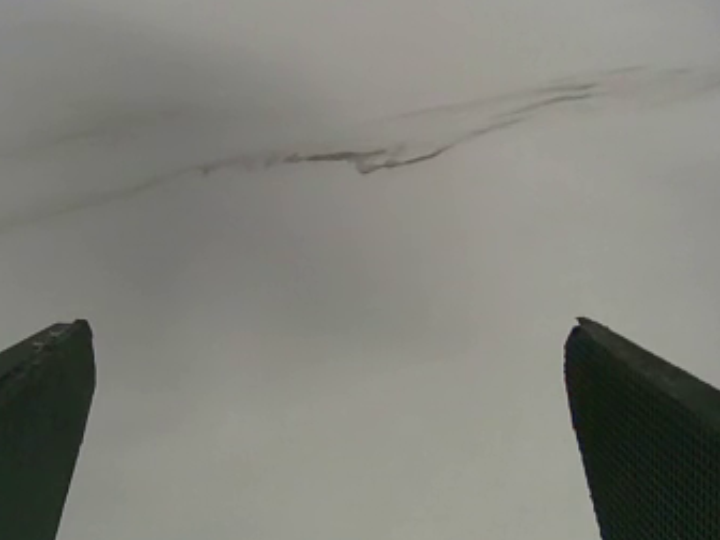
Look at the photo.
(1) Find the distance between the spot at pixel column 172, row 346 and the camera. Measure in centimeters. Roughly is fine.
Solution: 24
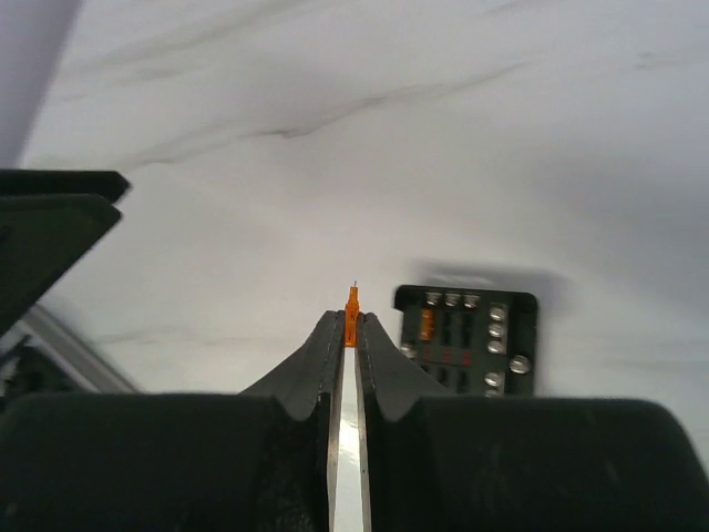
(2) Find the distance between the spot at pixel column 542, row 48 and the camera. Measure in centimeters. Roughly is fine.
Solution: 29
